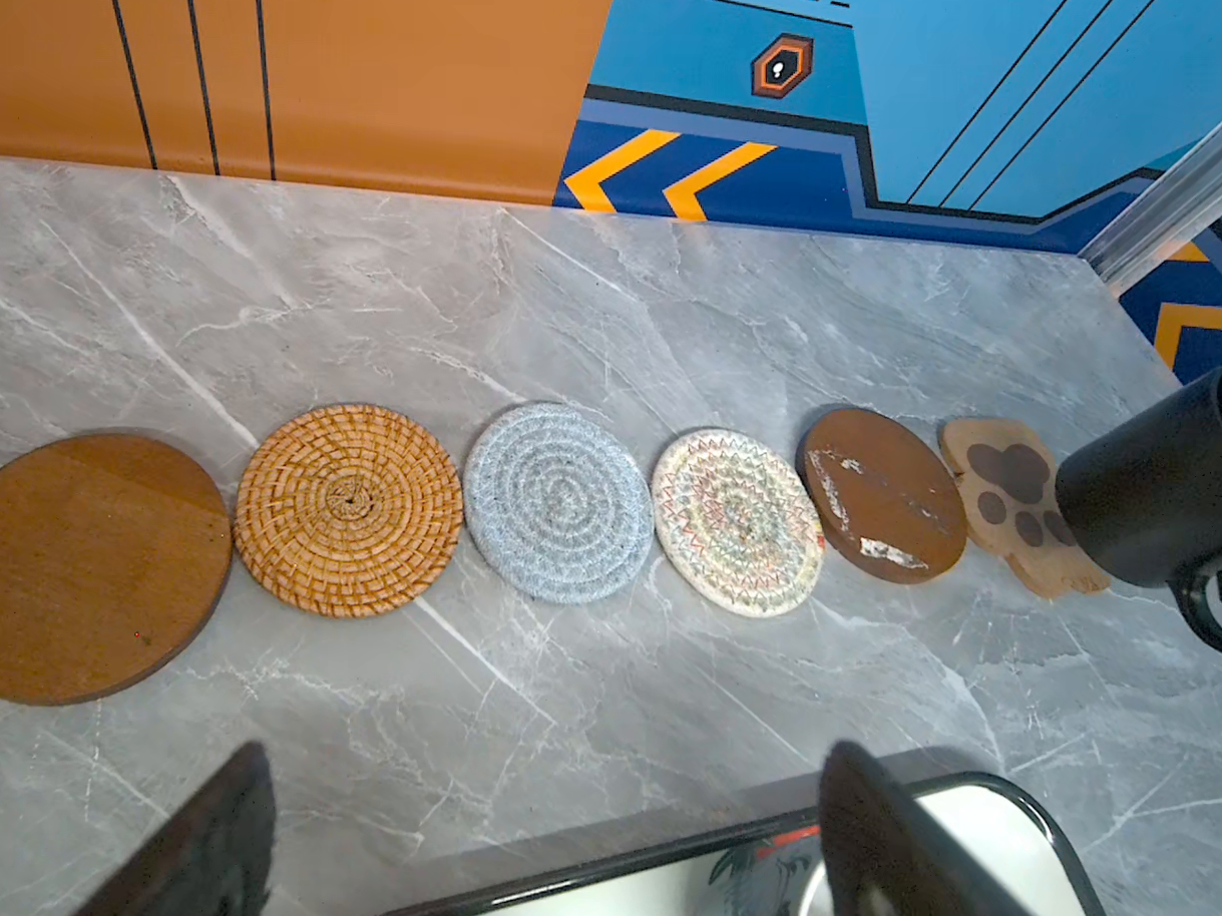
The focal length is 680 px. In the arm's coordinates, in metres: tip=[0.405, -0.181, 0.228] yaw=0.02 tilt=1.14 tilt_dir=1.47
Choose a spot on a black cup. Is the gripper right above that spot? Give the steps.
Black cup: at (1207, 477)
Spot straight below the gripper: (394, 894)
Gap right in the picture ≈ 0.345 m
Gap up in the picture ≈ 0.147 m
Picture right, in the arm's axes = (cos(yaw), sin(yaw)) = (cos(0.02), sin(0.02)) = (1.000, 0.020)
Picture up, in the arm's axes = (-sin(yaw), cos(yaw)) = (-0.020, 1.000)
Move = gap right × picture right + gap up × picture up = 0.345 × (1.000, 0.020) + 0.147 × (-0.020, 1.000) = (0.342, 0.154) m
Goal = tip + move = (0.405, -0.181) + (0.342, 0.154) = (0.747, -0.027) m
Distance to move = √(0.342² + 0.154²) = 0.375 m
Lined up (within 0.02 m)? 0.375 ≥ 0.02, so no
